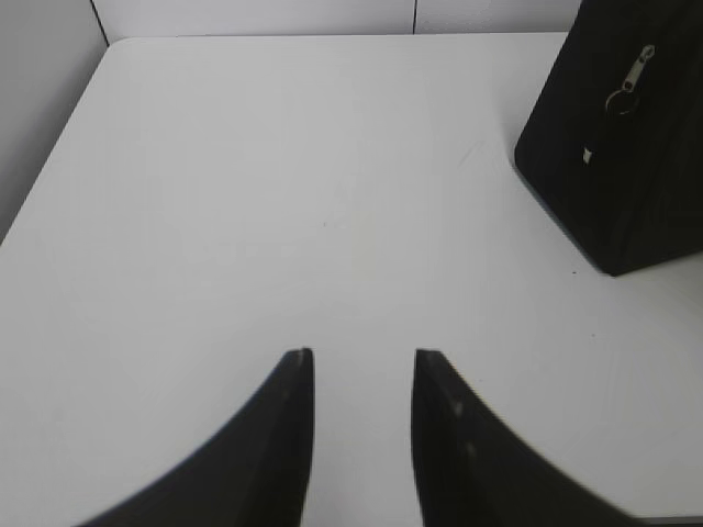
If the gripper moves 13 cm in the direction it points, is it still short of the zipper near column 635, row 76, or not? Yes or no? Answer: yes
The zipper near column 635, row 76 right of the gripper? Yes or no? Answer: yes
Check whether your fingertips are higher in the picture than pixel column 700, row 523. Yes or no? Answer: yes
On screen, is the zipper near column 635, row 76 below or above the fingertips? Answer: above
